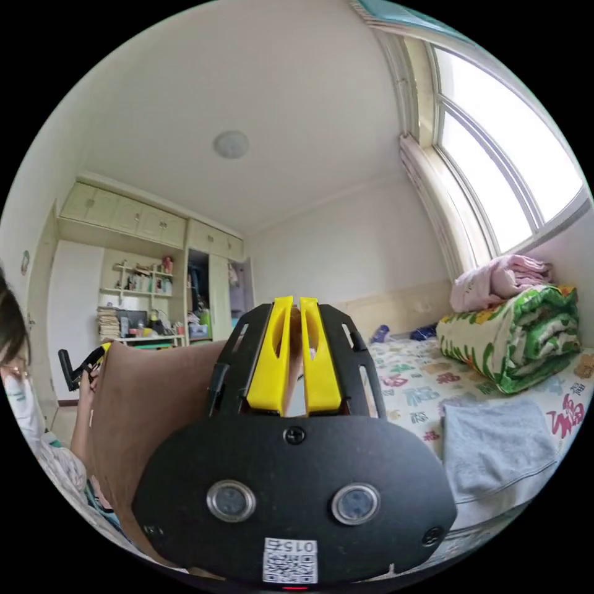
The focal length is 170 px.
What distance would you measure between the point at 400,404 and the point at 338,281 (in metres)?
2.849

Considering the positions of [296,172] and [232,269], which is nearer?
[296,172]

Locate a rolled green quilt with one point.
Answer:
[526,340]

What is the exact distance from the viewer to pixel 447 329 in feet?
3.764

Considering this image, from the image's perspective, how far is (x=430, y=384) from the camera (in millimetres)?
723

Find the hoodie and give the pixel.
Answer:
(149,396)

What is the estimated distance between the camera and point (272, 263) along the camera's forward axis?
4.108m

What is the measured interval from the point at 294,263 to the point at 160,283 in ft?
9.549

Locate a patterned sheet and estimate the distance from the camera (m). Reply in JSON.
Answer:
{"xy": [408, 377], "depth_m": 0.916}

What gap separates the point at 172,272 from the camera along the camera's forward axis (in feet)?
10.286

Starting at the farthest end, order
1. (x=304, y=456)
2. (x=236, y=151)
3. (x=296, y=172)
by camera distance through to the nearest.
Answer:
(x=296, y=172)
(x=236, y=151)
(x=304, y=456)

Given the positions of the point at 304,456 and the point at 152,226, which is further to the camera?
the point at 152,226

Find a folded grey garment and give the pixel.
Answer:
(494, 445)

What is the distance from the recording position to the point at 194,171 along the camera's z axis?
2226 millimetres

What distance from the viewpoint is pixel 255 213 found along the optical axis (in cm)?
376.9

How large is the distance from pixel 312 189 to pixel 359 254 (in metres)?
1.678

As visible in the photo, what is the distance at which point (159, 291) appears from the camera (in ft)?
9.487

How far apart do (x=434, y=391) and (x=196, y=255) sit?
416.0 cm

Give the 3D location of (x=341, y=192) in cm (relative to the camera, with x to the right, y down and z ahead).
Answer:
(102.2, -236.2, 331.9)

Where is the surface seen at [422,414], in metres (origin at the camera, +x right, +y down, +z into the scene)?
(0.510, 0.453, 0.496)

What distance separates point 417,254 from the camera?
264.6 cm
